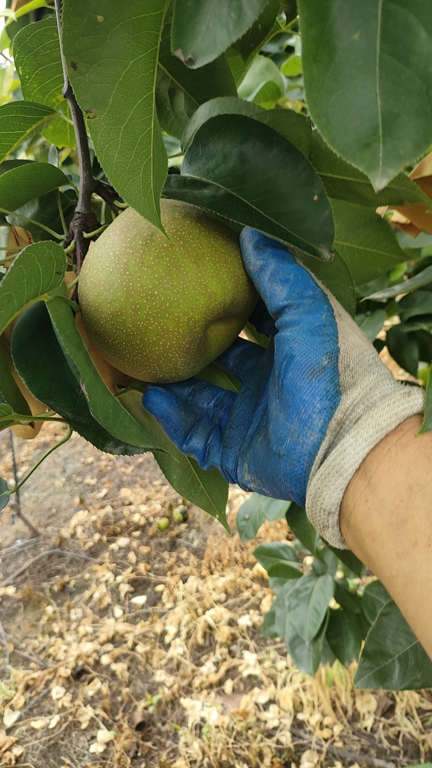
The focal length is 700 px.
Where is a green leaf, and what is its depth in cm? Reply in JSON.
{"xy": [255, 182], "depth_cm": 33.4}
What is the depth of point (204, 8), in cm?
25.3
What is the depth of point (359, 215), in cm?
40.4
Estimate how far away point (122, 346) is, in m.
0.369
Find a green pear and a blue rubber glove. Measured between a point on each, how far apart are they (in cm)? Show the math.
Green pear: pixel (165, 293), depth ≈ 35.5 cm
Blue rubber glove: pixel (290, 396), depth ≈ 40.2 cm
Difference across the image ≈ 8.7 cm
Depth difference = 40.2 - 35.5 = 4.7 cm
Total distance = sqrt(difference across the image^2 + depth difference^2) = sqrt(8.7^2 + 4.7^2) = 9.9 cm
